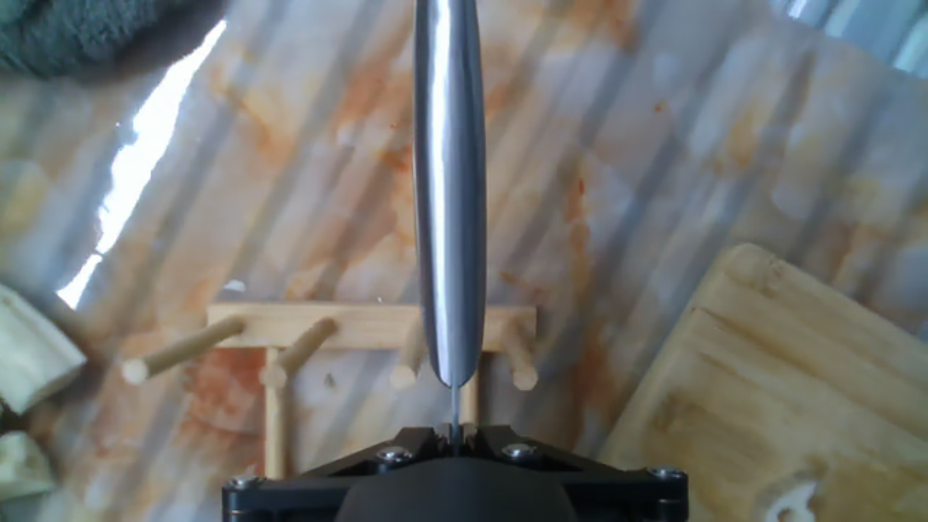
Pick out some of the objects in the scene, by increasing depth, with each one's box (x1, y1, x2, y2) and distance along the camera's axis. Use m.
- gray fluffy cloth: [0, 0, 193, 77], 0.275 m
- cream colored block: [0, 286, 86, 415], 0.305 m
- wooden peg rack: [122, 302, 538, 480], 0.311 m
- wooden cutting board: [600, 245, 928, 522], 0.313 m
- cream colored block: [0, 432, 55, 502], 0.313 m

